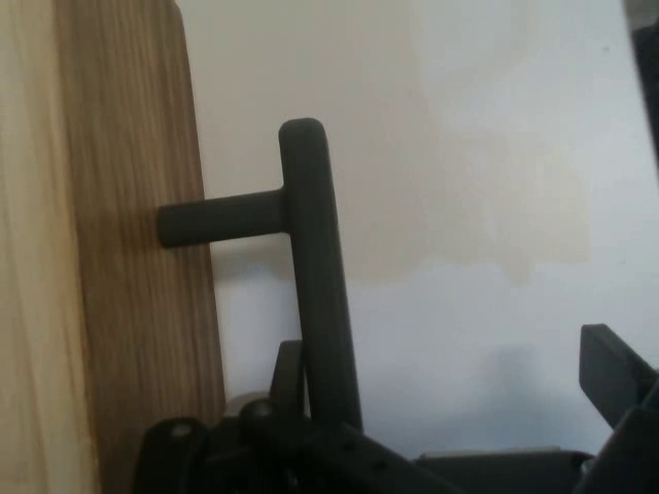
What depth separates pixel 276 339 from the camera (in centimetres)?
25.6

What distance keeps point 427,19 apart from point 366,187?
0.248 ft

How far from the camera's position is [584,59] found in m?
0.254

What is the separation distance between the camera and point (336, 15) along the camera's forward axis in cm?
26.7

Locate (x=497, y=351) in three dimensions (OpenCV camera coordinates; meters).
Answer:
(0.066, 0.042, 0.247)

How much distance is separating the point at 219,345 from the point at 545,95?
16.5 cm

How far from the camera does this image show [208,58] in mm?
271

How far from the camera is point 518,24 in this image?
0.258 meters

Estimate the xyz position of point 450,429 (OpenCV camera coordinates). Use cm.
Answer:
(4.7, 7.2, 24.6)

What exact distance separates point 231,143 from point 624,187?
0.161m

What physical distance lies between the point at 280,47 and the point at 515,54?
3.86 inches

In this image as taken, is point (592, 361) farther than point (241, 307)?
No

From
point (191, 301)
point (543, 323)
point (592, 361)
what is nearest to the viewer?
point (592, 361)

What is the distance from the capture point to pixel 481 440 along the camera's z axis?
9.64 inches

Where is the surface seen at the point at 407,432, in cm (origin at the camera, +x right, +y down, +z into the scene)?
(3.1, 7.4, 24.8)

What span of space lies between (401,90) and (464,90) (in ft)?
0.086

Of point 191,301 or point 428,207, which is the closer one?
point 191,301

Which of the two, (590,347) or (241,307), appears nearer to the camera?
(590,347)

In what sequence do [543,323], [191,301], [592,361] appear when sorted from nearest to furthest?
[592,361]
[191,301]
[543,323]

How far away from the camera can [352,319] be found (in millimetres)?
254

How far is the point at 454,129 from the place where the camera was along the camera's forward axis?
257 mm

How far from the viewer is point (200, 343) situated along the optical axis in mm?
215

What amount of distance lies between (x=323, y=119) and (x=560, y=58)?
0.099 meters
